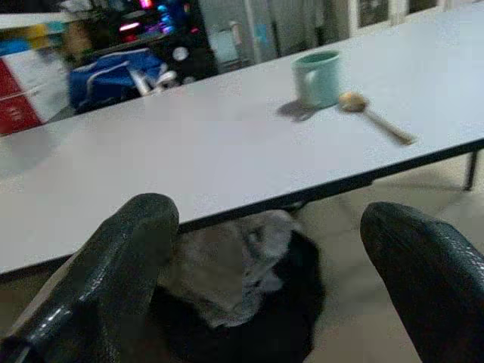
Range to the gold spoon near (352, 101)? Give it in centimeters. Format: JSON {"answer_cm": 48.1}
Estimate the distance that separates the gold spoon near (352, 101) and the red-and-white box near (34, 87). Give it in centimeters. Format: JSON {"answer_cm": 101.4}
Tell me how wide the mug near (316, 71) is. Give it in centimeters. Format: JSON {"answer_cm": 7.1}
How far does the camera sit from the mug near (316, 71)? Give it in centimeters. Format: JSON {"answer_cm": 47.6}
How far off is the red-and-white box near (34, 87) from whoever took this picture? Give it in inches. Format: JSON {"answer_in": 38.8}
